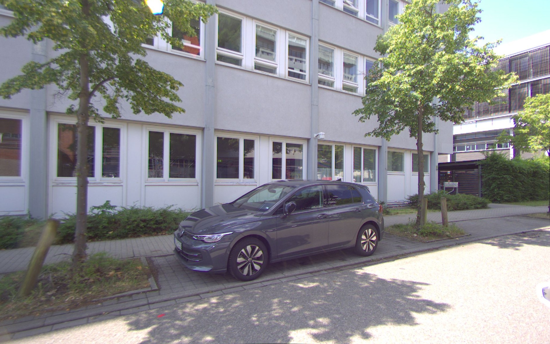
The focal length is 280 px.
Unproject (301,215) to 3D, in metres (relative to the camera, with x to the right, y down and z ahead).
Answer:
(0.41, 0.66, 4.70)

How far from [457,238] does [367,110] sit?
3939mm

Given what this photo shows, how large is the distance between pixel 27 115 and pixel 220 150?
10749mm

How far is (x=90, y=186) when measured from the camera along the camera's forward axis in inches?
323

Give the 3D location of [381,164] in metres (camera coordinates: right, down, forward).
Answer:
(5.39, -0.47, 14.48)

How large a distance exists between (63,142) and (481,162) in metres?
23.9

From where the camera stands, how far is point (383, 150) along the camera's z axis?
1459 cm

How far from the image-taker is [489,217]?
35.9 ft

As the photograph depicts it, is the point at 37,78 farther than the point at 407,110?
No

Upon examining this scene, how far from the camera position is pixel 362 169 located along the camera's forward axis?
1432 centimetres

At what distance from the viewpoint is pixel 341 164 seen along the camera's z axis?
13424 millimetres

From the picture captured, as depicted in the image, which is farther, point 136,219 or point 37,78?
point 136,219

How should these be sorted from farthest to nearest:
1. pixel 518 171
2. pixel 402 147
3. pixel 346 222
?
pixel 518 171
pixel 402 147
pixel 346 222

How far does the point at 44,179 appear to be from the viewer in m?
7.75

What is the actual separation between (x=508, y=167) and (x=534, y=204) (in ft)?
10.6

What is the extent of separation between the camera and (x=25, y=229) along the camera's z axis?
594cm

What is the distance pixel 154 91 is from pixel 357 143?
435 inches

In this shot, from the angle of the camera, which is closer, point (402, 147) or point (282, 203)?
point (282, 203)

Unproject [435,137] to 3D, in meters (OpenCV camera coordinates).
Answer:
(9.60, -2.13, 17.09)

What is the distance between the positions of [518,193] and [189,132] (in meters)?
22.1

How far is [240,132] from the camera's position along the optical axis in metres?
10.7

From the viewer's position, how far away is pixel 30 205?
24.0 feet

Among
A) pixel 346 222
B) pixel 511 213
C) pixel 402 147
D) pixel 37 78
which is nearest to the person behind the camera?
pixel 37 78
